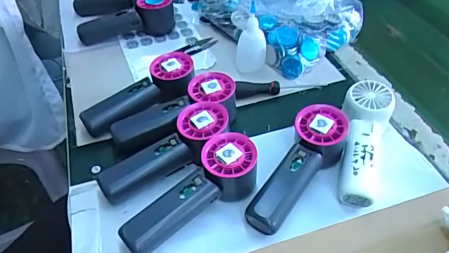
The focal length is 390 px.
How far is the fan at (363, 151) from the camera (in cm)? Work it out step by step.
Opposite edges: (375, 81), (346, 205)
Real size ≈ 14.3 cm
Apparent size = sqrt((375 - 346)^2 + (205 - 81)^2) = 127 px
Distance from the camera = focal length * real size / apparent size = 390 * 14.3 / 127 = 43.9 cm
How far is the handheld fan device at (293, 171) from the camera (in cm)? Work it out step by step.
Opposite edges: (334, 106), (265, 234)
Real size ≈ 15.6 cm
Apparent size = sqrt((334 - 265)^2 + (234 - 106)^2) = 145 px
Distance from the camera = focal length * real size / apparent size = 390 * 15.6 / 145 = 42.0 cm
